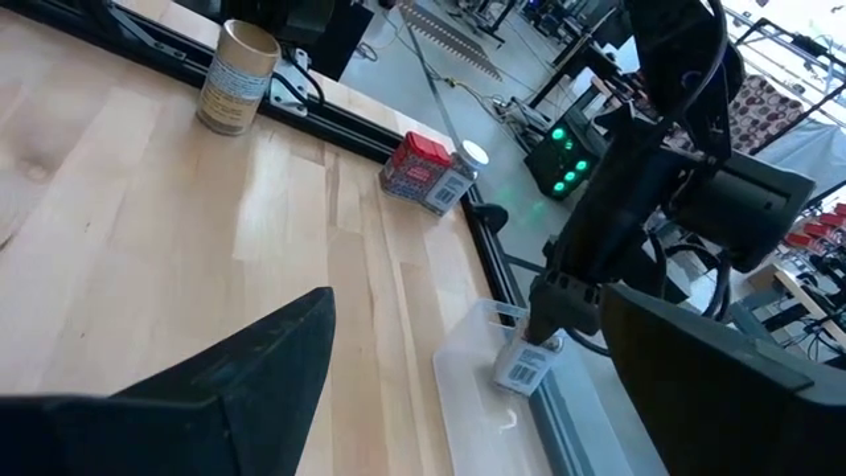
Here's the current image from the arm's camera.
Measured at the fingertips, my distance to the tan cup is 42.3 cm.
